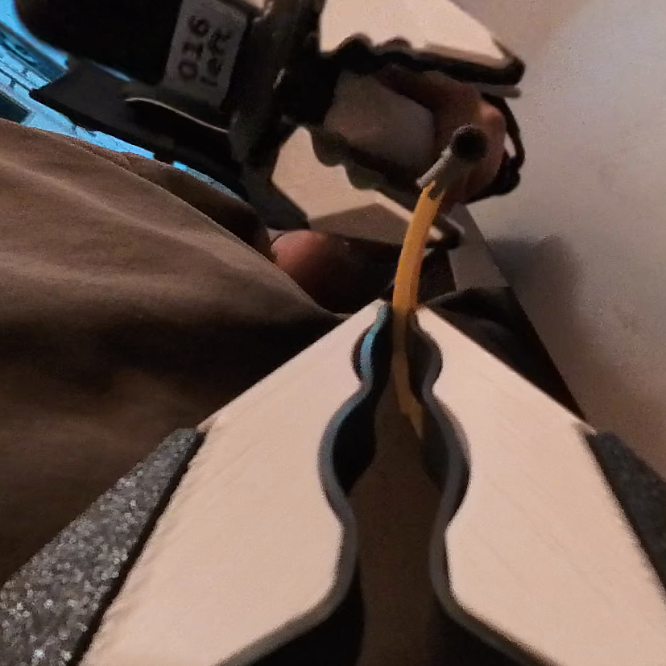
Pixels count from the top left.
depth margin the point at [577, 298] over the point at [457, 39] (m): 0.101
3D distance between the point at [9, 411] and the point at [553, 129] (m): 0.298
the point at [9, 411] to the point at [179, 630] depth separation (m): 0.176
viewer distance to the point at [539, 516] (m): 0.078
line length the point at [577, 298] to the point at [539, 516] (m): 0.214
depth at the point at [553, 129] (m): 0.356
